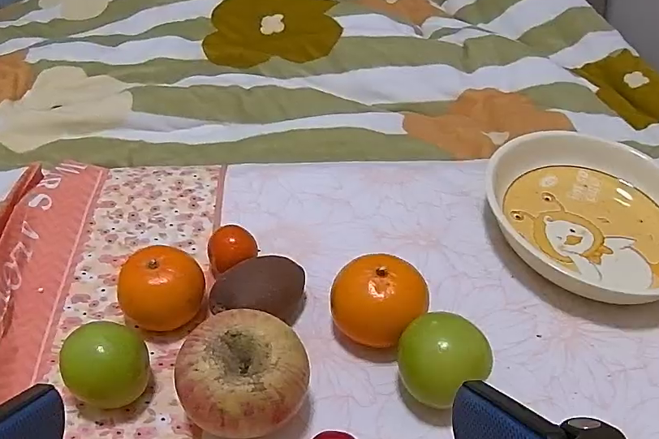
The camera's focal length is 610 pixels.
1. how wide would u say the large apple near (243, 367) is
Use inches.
2.8
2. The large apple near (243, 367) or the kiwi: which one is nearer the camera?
large apple
